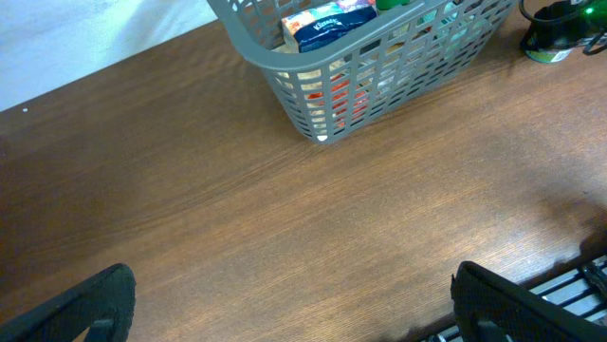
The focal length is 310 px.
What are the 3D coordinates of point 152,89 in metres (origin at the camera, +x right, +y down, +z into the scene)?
(-0.325, -0.174, 0.654)

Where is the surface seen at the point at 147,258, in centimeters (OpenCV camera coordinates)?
(-26.6, 14.8, 51.9)

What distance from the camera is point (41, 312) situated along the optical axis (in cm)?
6.5

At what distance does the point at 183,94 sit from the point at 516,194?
0.636 metres

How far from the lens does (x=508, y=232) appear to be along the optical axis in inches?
18.17

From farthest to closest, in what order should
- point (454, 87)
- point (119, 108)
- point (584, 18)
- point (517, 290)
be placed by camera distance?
1. point (119, 108)
2. point (454, 87)
3. point (584, 18)
4. point (517, 290)

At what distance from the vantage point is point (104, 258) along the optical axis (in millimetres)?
529

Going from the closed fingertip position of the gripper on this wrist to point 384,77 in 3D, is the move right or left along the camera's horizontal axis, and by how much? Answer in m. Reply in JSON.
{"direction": "right", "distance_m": 0.108}

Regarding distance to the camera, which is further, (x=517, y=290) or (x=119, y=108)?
(x=119, y=108)

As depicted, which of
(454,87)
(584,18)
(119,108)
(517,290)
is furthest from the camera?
(119,108)

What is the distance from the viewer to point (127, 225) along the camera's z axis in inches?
21.52

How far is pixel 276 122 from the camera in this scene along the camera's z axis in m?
0.584

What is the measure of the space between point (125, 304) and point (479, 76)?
2.101 feet

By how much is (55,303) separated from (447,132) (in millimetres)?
562

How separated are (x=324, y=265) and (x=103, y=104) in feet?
1.884

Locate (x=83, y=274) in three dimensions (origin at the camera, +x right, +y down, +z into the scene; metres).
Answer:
(-0.379, 0.176, 0.524)

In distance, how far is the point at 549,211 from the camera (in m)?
0.465

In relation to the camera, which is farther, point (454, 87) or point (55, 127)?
point (55, 127)

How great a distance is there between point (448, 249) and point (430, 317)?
0.102 meters

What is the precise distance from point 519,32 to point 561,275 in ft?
1.464

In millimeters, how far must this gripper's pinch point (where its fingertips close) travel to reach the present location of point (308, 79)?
266

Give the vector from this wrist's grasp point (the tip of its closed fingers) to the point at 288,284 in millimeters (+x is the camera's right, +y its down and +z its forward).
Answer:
(-23, 141, 380)

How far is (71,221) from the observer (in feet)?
1.850

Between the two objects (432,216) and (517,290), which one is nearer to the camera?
(517,290)

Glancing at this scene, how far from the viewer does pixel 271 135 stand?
0.575 metres

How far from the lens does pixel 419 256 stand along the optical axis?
0.465 m

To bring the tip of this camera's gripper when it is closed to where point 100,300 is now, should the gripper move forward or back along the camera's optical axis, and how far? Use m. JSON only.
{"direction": "back", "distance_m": 0.018}
